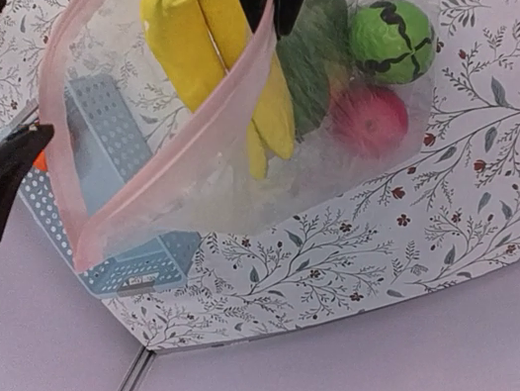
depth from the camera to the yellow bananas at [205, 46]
Approximately 6 in.
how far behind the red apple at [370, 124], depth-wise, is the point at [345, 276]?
Approximately 6 in.
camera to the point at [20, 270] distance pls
Approximately 22 in.
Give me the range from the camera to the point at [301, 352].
Approximately 20 in.
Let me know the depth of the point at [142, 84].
Approximately 15 in.
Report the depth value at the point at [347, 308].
Approximately 19 in.
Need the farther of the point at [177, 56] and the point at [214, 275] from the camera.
The point at [214, 275].
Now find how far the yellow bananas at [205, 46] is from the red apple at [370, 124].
Approximately 8 in.
